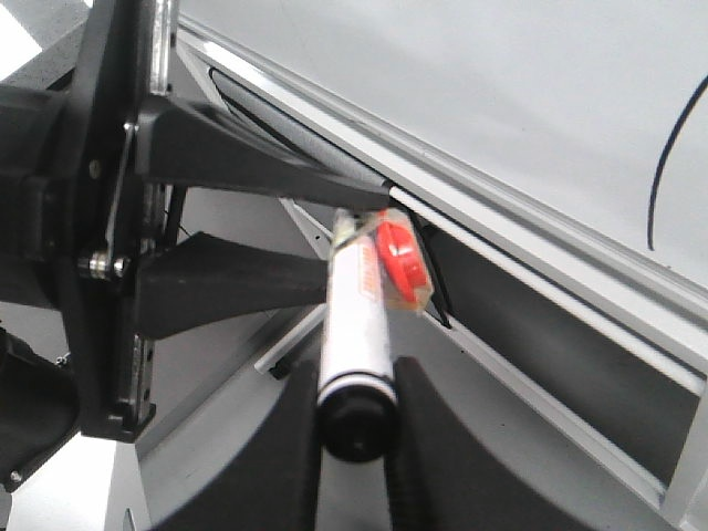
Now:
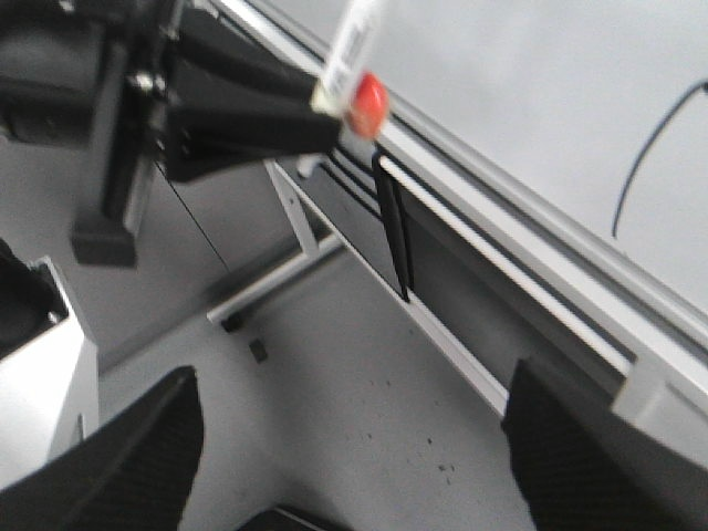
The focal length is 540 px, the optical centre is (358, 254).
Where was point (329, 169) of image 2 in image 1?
hidden
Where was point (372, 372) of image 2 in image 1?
hidden
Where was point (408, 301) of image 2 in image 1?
[450, 326]
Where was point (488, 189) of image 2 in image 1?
[504, 209]
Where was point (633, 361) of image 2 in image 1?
[704, 379]
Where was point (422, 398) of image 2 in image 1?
[485, 420]
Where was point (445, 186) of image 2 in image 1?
[458, 213]
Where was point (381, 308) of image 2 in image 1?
[427, 331]
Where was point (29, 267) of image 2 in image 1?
[57, 363]
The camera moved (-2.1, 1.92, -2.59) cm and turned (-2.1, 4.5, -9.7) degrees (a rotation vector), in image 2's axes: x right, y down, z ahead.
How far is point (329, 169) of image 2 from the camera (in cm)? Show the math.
Same point in image 1: hidden, so can't triangulate
Depth ≈ 70.2 cm
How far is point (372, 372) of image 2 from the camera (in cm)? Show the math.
Same point in image 1: hidden, so can't triangulate
Depth ≈ 119.7 cm
